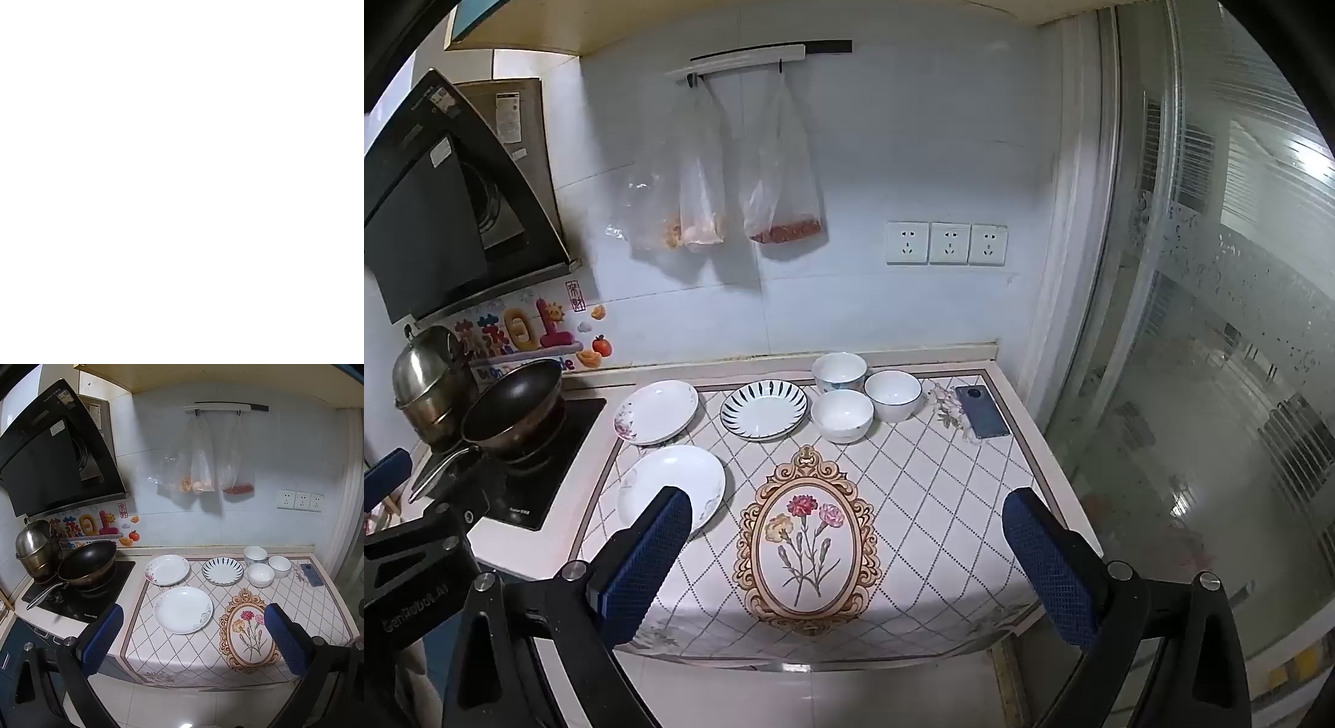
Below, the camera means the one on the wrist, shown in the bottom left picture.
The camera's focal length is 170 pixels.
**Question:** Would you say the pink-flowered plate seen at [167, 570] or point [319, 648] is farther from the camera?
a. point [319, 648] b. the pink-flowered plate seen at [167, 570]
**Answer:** b. the pink-flowered plate seen at [167, 570]

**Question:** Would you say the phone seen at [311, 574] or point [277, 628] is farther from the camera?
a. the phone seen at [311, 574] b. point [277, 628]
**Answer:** a. the phone seen at [311, 574]

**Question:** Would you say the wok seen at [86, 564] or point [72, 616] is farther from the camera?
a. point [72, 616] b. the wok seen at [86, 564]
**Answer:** b. the wok seen at [86, 564]

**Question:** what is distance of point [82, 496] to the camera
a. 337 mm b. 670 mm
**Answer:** b. 670 mm

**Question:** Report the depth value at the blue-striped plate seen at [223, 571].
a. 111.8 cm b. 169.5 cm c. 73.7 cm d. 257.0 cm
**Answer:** c. 73.7 cm

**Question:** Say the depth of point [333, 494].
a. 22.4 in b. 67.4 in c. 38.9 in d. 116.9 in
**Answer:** a. 22.4 in

